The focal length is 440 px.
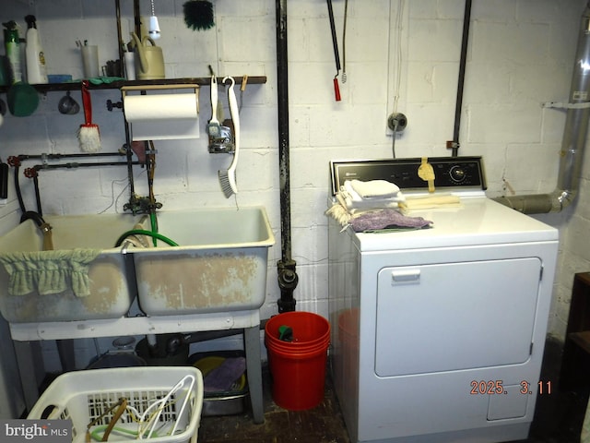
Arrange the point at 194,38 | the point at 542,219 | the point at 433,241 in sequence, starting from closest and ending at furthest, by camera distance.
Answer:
the point at 433,241 → the point at 194,38 → the point at 542,219

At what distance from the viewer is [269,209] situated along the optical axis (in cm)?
220

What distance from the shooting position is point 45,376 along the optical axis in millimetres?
2256

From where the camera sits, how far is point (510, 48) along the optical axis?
216 cm

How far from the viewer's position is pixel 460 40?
6.95 ft

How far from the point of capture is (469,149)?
226cm

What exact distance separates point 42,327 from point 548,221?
249cm

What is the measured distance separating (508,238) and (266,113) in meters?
1.17

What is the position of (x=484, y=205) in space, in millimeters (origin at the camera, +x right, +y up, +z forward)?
(852, 73, 1991)

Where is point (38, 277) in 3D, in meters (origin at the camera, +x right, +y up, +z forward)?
(-0.90, -0.19, 1.55)

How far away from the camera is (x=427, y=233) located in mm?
1576

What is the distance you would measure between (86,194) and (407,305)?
5.03 feet

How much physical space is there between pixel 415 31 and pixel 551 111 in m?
0.84

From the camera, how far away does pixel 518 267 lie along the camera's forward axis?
63.6 inches

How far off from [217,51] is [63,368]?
1.72 m

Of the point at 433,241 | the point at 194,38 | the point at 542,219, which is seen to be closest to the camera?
the point at 433,241

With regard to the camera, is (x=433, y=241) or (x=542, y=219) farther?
(x=542, y=219)

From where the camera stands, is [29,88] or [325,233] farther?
[325,233]

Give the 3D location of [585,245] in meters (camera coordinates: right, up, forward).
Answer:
(1.52, -0.13, 2.31)

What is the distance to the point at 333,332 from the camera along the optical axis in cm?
222

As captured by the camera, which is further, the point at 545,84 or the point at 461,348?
the point at 545,84

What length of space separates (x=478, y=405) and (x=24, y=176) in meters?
2.20

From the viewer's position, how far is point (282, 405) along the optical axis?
6.89 ft
